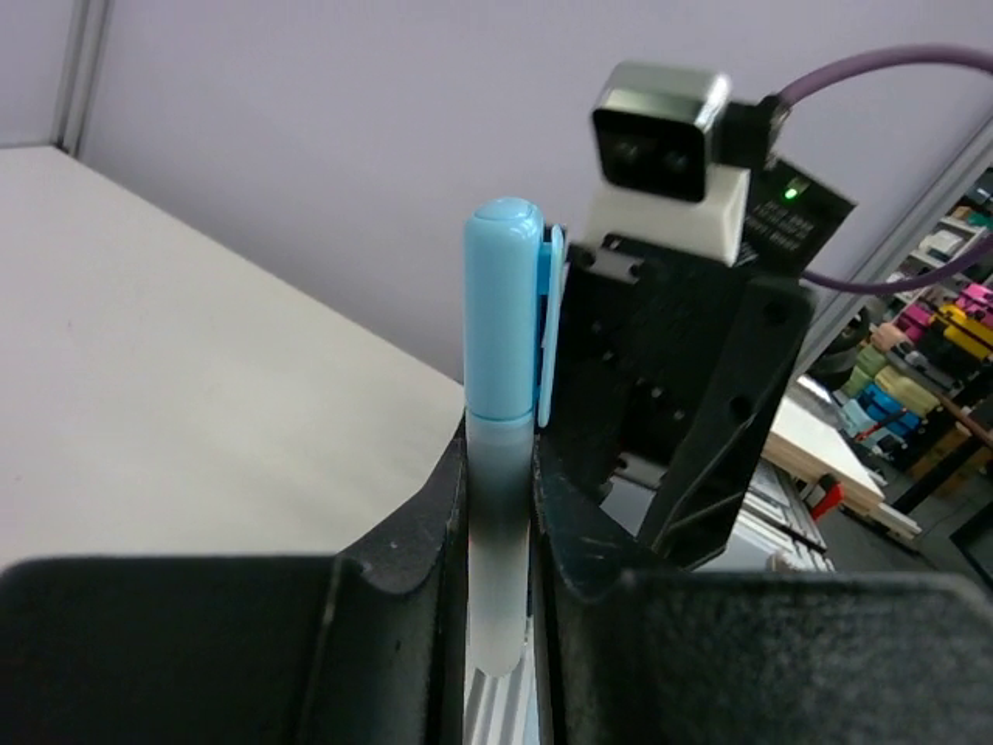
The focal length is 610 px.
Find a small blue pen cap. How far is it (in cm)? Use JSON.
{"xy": [501, 239], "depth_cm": 9.6}
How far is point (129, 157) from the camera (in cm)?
84.9
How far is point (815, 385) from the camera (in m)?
1.587
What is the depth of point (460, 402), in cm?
80.5
